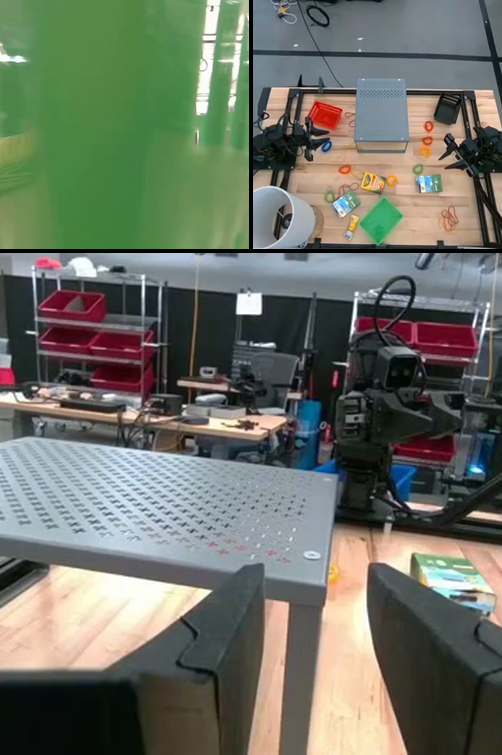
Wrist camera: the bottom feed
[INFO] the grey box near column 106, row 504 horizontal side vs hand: left
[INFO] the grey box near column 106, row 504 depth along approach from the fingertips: 18 centimeters
